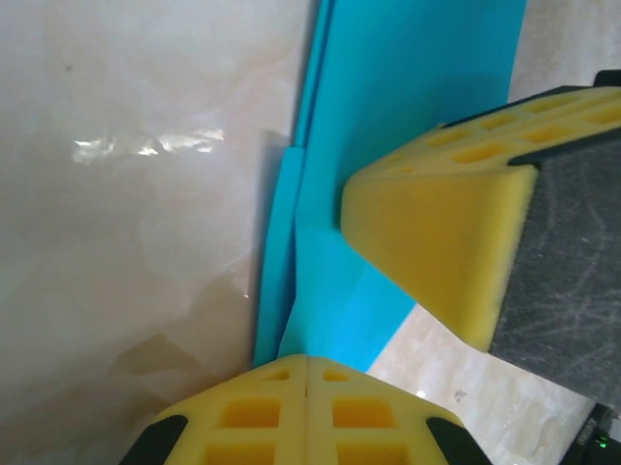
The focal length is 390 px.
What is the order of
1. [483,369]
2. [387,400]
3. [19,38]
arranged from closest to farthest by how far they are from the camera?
1. [19,38]
2. [387,400]
3. [483,369]

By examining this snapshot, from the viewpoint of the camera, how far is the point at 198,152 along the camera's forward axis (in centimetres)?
6.9

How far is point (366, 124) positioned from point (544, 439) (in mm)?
321

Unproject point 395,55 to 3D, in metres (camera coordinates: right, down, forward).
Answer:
(0.021, -0.044, 0.095)

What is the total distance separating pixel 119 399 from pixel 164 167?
0.043 meters

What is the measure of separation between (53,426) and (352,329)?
0.227 ft

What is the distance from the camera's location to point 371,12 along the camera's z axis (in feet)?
0.284

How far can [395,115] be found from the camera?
100 millimetres

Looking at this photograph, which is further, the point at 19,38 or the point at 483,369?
the point at 483,369

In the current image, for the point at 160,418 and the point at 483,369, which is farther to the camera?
the point at 483,369

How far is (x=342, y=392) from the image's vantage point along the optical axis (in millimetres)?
72

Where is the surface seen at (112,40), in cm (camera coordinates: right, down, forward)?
(-2.9, -2.8, 5.6)

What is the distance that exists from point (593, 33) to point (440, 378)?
0.176 metres

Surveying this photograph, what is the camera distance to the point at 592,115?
70 mm

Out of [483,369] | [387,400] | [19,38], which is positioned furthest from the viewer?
[483,369]

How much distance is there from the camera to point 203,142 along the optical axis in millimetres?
69

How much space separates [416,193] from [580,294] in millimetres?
29

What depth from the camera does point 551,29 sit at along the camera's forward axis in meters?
0.154

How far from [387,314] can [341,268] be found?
2.8 centimetres

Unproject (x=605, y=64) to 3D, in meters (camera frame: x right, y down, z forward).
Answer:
(0.155, -0.089, 0.204)

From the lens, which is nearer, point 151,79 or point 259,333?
point 151,79

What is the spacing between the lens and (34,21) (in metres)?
0.050

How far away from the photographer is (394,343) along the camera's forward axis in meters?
0.125
